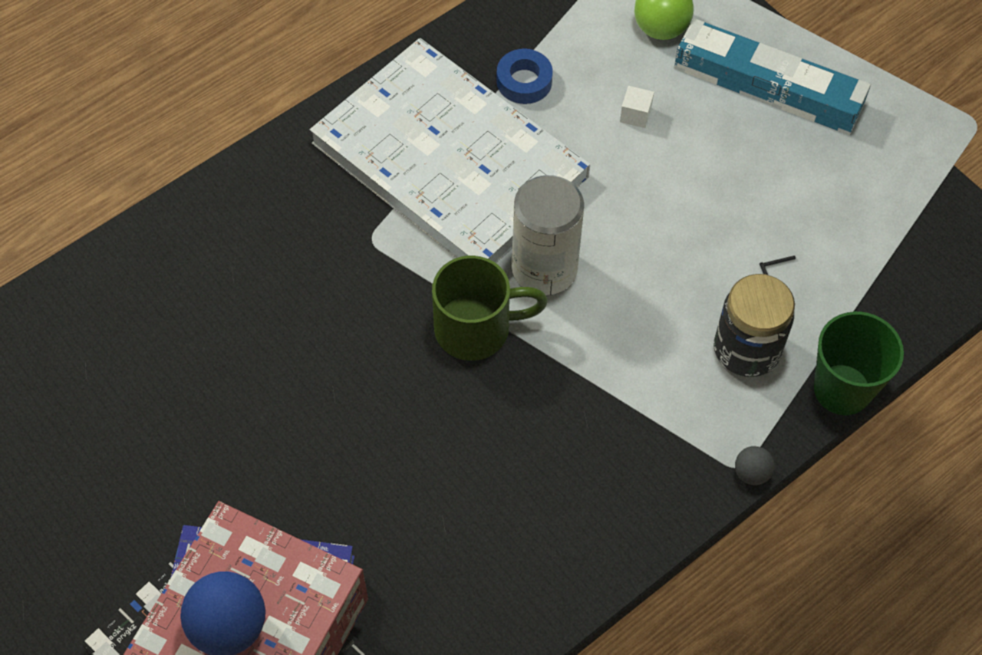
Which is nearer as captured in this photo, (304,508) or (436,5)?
(304,508)

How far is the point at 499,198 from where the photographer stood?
1588 mm

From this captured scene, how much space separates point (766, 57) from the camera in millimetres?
1663

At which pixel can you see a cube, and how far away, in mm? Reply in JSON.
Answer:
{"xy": [637, 106], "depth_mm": 1640}

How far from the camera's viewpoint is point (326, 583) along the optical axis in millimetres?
1292

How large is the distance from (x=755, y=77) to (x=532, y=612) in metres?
0.621

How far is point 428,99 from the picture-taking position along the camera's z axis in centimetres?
164.8

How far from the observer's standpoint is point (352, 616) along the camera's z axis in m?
1.334

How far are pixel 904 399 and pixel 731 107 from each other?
0.955 m

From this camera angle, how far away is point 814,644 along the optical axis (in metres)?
2.280

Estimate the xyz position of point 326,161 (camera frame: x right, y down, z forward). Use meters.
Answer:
(-0.172, -0.174, 1.641)

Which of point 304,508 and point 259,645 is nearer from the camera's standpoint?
point 259,645

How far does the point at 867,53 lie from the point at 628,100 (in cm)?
130.2

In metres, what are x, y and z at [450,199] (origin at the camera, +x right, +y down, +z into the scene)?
(-0.041, -0.130, 1.587)

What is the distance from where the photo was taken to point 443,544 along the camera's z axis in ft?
4.711

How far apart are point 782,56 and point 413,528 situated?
0.645 metres

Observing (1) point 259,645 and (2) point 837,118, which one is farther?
(2) point 837,118

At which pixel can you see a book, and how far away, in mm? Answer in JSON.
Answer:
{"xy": [443, 150], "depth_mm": 1616}

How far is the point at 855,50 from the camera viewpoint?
2810mm
